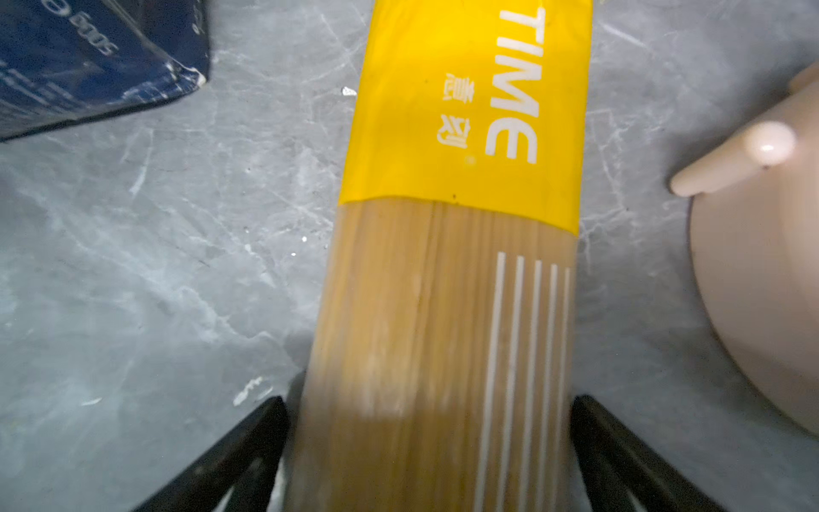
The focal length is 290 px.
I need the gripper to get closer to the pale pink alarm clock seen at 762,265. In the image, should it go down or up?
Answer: up
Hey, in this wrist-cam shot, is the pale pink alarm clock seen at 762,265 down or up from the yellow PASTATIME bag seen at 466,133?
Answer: down
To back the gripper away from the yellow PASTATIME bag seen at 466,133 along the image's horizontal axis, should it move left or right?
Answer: left
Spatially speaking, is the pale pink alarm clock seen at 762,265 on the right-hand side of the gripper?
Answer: yes
